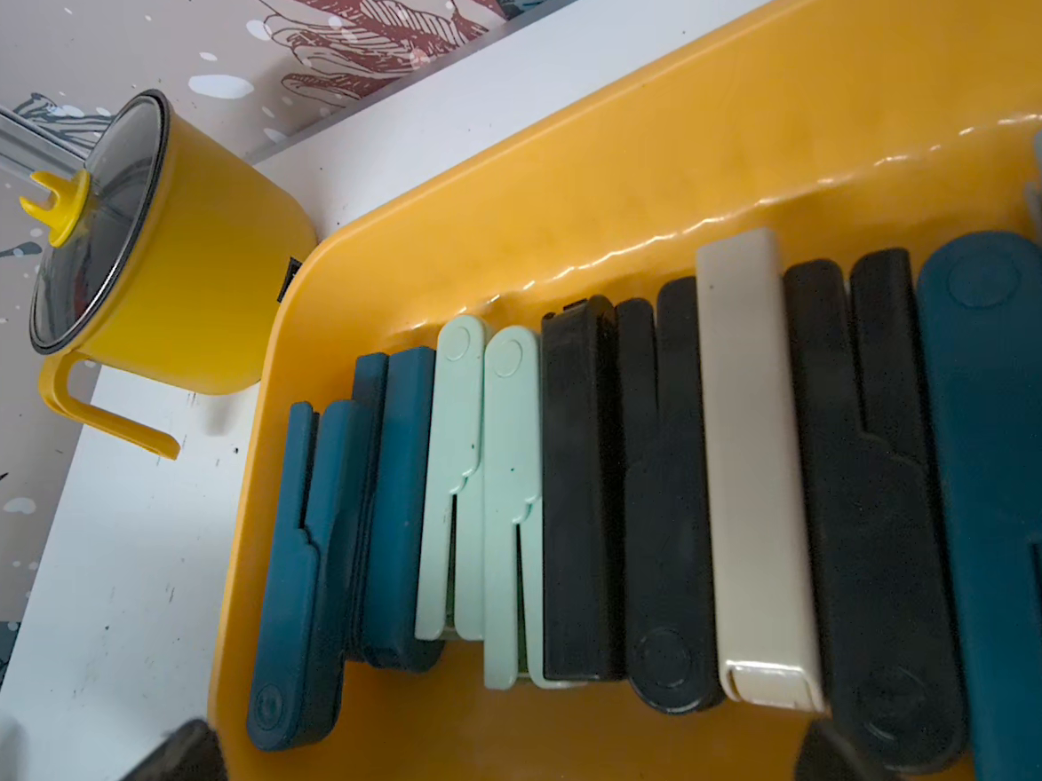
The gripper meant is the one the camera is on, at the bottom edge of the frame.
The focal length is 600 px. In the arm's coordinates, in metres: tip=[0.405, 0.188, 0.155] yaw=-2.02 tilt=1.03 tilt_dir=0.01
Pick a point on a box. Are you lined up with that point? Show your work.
Box: pixel (675, 114)
Going straight down, the gripper lands at: (759, 721)
Offset right in the picture ~ 0.016 m (measured parallel to the ground, though from here the point appears left of the landing spot)
Offset up in the picture ~ 0.182 m
Picture right, in the arm's axes = (cos(yaw), sin(yaw)) = (cos(-2.02), sin(-2.02)) = (-0.434, -0.901)
Picture up, in the arm's axes = (-sin(yaw), cos(yaw)) = (0.901, -0.434)
Move = offset right * picture right + offset up * picture up = 0.016 * (-0.434, -0.901) + 0.182 * (0.901, -0.434) = (0.157, -0.093) m
New position = tip + move = (0.405, 0.188) + (0.157, -0.093) = (0.562, 0.095) m
Length of the move = sqrt(0.157**2 + (-0.093)**2) = 0.182 m
Lined up (within 0.02 m)? 0.182 >= 0.02, so no
